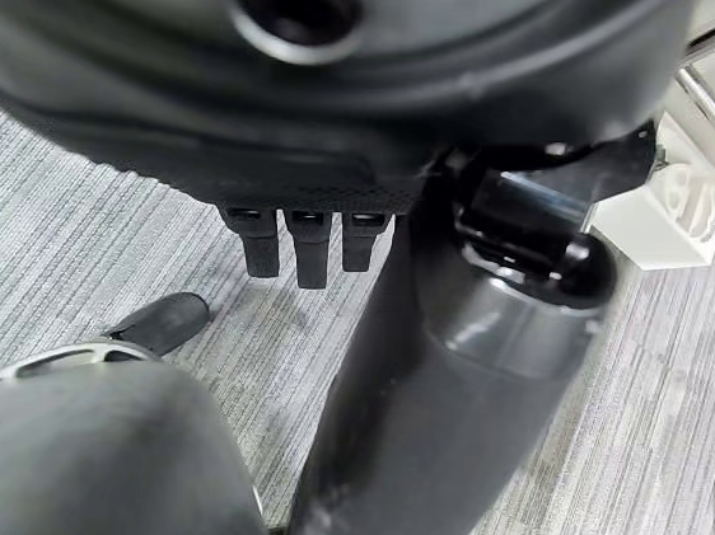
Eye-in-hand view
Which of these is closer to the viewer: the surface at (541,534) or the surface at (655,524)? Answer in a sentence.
Of the surface at (541,534) and the surface at (655,524), the lower depth value goes to the surface at (541,534).
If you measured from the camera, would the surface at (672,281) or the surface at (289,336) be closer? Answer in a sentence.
Of the surface at (672,281) and the surface at (289,336), the shallower in depth is the surface at (289,336).
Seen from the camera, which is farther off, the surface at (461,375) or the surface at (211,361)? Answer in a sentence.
Checking the surface at (461,375) against the surface at (211,361), the farther from the camera turns out to be the surface at (211,361).
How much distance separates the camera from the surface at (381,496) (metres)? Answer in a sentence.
In this image, the depth of the surface at (381,496) is roughly 0.097 m.
